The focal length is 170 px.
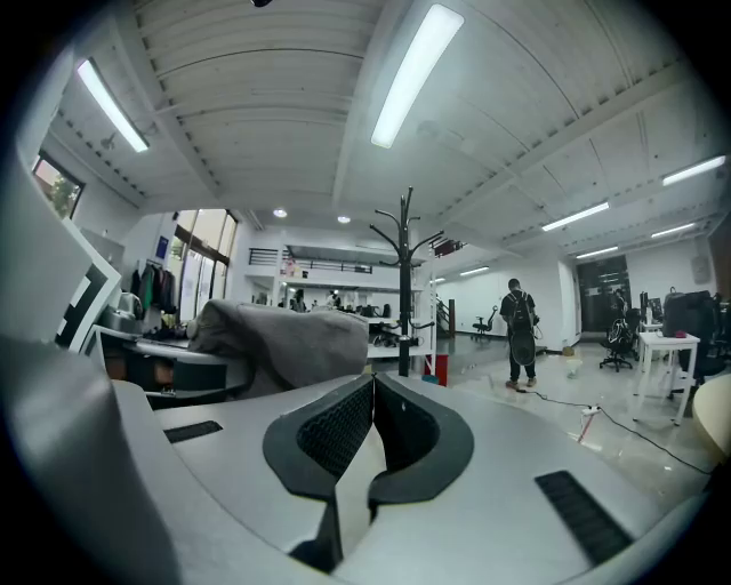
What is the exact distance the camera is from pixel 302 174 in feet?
6.050

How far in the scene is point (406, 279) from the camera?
0.810 meters

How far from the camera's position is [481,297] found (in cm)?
472.8

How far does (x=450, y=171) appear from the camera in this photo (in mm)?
1804

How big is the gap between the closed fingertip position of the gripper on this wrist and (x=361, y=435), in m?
0.040

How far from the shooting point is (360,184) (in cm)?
214.6

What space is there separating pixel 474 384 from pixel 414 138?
3.389m

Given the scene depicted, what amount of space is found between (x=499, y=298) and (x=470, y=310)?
97.0 centimetres

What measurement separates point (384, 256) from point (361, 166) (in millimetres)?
1171

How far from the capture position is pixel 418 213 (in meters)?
2.796

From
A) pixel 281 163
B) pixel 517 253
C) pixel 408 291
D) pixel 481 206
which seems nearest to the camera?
pixel 408 291

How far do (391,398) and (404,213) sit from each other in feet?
2.962

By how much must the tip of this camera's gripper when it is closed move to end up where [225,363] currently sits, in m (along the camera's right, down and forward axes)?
(-0.116, 0.005, 0.003)

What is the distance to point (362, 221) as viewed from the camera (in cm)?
294.0

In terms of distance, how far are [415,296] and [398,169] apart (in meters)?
1.795

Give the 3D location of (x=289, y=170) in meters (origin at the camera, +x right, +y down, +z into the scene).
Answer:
(-1.070, -1.540, 1.753)

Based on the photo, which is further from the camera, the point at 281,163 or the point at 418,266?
the point at 418,266

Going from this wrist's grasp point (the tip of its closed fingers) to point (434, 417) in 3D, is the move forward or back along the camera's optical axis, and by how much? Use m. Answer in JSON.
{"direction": "back", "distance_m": 0.046}

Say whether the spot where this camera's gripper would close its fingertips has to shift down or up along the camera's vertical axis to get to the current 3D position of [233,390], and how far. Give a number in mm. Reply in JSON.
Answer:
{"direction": "down", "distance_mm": 28}

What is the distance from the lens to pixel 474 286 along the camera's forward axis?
4.889 metres

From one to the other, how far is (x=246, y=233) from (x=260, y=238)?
645 millimetres

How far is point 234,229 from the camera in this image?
5126mm

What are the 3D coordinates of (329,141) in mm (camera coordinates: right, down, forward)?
(-467, -1569, 1393)

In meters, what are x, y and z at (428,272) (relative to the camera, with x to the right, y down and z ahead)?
(0.753, -0.296, 2.330)

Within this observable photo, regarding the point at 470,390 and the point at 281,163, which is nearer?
the point at 281,163

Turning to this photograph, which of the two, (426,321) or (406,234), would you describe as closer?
(406,234)

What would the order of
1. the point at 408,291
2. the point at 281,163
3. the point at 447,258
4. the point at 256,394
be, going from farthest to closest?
the point at 447,258 > the point at 281,163 > the point at 408,291 > the point at 256,394
